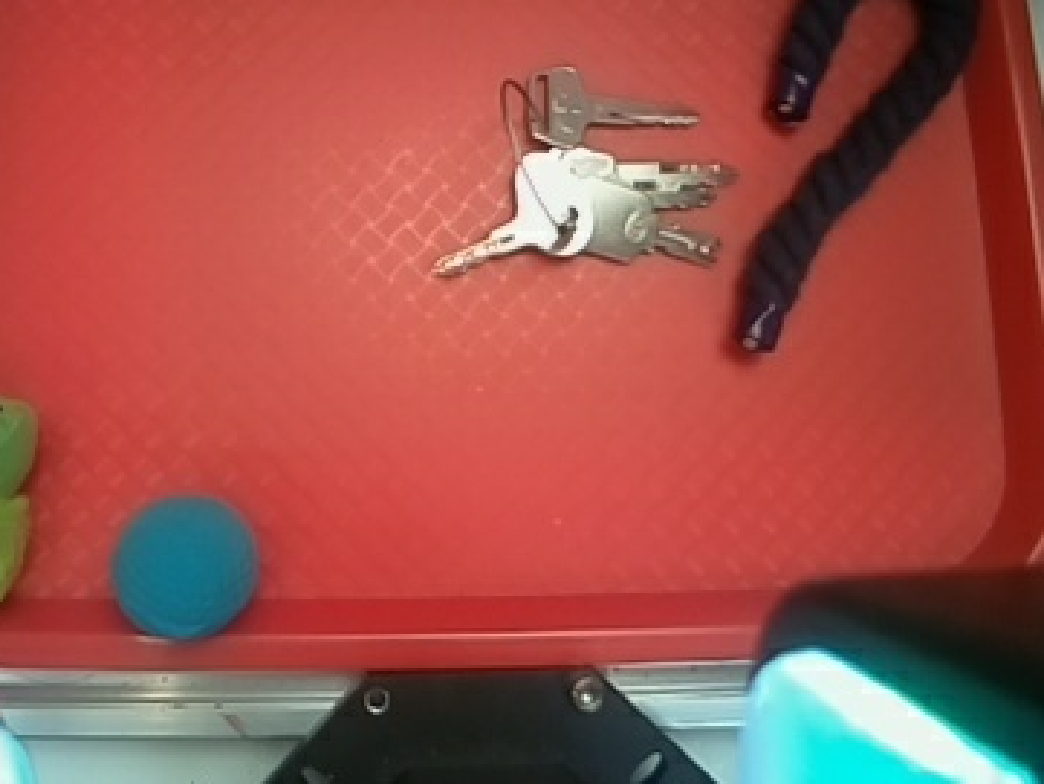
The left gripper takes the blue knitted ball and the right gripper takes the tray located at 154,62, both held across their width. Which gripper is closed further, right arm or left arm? Left arm.
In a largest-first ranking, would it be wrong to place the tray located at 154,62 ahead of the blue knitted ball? No.
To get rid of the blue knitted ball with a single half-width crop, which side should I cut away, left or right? Left.
